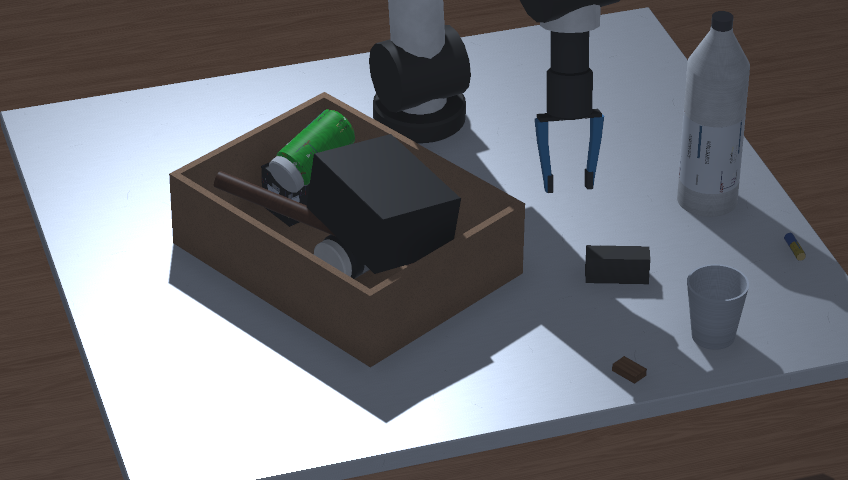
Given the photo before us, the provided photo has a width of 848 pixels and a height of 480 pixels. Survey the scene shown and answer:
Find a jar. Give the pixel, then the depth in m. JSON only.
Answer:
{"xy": [306, 145], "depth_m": 3.814}

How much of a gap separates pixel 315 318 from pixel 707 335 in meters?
0.530

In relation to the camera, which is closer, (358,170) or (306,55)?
(358,170)

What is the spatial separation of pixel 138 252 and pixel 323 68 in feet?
1.800

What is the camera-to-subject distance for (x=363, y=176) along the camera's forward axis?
12.076 ft

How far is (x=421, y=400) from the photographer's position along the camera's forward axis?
11.750ft

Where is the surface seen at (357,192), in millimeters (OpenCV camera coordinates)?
(-89, -64, 3647)

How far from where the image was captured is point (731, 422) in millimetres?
4773

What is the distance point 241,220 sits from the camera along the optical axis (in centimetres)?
371.1

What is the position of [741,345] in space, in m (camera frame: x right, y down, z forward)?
(0.431, 0.143, 3.682)

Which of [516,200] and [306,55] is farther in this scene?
[306,55]

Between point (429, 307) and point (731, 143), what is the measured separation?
519 millimetres

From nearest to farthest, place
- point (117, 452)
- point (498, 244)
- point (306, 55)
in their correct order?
1. point (117, 452)
2. point (498, 244)
3. point (306, 55)

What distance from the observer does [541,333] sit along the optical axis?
3.700 m

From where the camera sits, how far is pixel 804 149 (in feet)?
17.950

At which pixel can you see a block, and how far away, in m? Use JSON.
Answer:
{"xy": [629, 369], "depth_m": 3.616}

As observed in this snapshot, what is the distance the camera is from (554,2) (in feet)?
11.719

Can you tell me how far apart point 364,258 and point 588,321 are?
0.323 metres

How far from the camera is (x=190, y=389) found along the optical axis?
3.596 m
